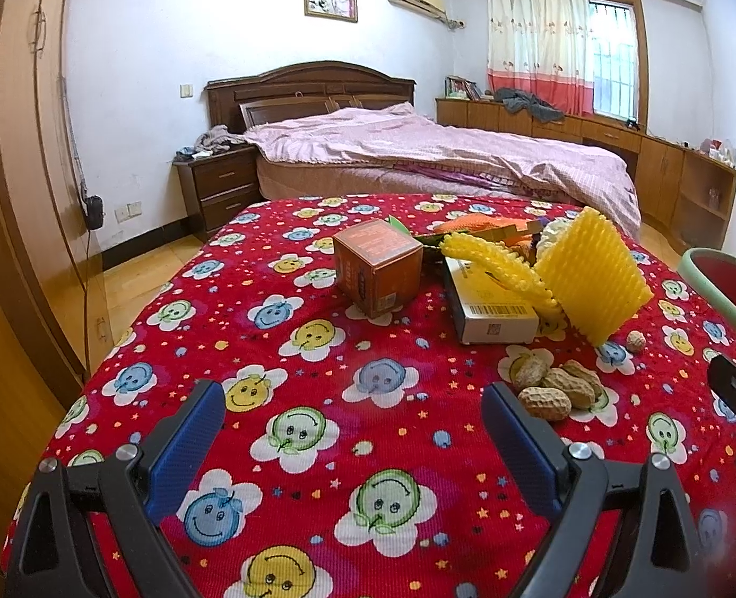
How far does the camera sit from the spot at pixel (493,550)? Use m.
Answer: 0.091 m
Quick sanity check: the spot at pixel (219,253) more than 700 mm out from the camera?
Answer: no
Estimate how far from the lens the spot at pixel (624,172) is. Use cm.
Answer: 129.2 cm
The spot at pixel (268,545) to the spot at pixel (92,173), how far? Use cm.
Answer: 210.3 cm
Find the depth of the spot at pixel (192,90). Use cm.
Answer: 151.2 cm
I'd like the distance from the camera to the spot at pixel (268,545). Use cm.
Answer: 9.7 cm
